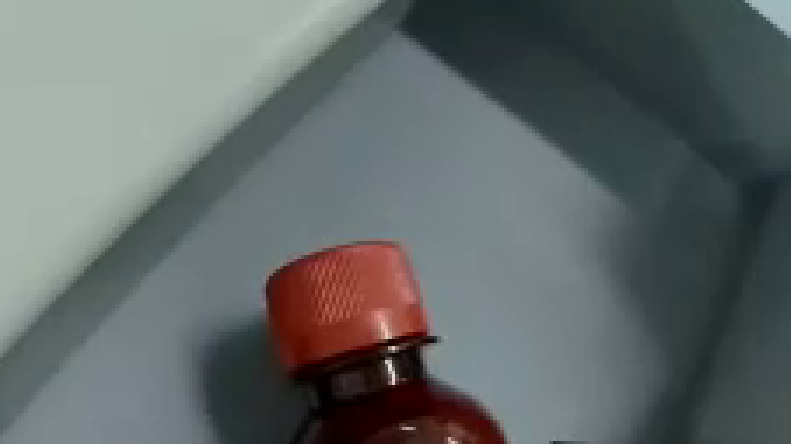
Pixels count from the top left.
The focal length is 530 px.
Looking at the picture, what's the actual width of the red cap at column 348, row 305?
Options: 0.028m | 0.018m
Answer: 0.018m
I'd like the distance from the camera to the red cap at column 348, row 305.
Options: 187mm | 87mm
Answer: 87mm
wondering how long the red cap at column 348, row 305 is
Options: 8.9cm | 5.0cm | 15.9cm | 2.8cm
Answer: 2.8cm
